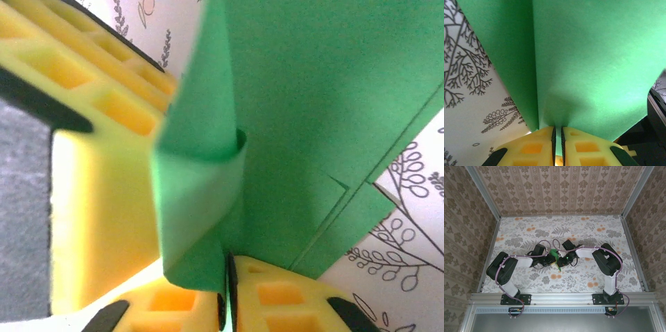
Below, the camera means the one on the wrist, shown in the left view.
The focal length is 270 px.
Prompt: How far across, left or right, is the paper at (312,104) from the jaws? Round it.
Response: Right: 0.02 meters

Prompt: I'm the arm. In my wrist camera, how far is the paper at (312,104) above or below where I'm pointing? Round it.
Response: Up: 0.06 meters

